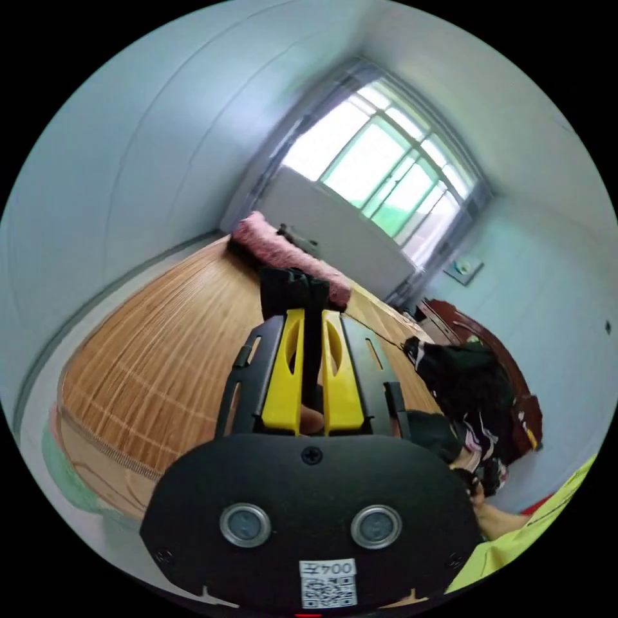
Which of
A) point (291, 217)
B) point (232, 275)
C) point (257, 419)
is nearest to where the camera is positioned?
point (257, 419)

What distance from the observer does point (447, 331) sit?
2037 mm

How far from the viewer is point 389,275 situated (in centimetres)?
285.2

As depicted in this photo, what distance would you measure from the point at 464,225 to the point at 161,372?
4.043 metres

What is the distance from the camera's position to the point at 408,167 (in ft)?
6.652

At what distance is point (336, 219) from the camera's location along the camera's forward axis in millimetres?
2381

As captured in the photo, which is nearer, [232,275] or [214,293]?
[214,293]

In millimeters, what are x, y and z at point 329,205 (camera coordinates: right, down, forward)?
(266, -1539, 2286)

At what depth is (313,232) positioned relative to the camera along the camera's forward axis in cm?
245.5

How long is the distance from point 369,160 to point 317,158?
0.758 meters

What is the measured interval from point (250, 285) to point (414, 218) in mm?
3086

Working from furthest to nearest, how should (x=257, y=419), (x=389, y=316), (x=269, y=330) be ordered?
(x=389, y=316)
(x=269, y=330)
(x=257, y=419)

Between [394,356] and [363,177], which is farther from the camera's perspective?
[363,177]

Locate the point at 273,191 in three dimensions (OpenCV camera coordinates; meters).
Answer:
(-0.523, -1.707, 2.146)

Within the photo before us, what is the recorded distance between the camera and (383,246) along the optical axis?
2606 mm

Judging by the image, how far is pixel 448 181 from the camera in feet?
6.556

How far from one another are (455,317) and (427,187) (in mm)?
2161

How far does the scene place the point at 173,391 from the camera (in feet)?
0.720

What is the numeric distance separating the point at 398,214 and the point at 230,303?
2.999 meters

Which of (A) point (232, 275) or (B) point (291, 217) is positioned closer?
(A) point (232, 275)

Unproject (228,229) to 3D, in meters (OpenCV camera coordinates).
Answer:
(-1.203, -1.241, 2.312)

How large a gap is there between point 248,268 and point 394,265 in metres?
2.717

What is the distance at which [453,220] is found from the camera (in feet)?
7.730
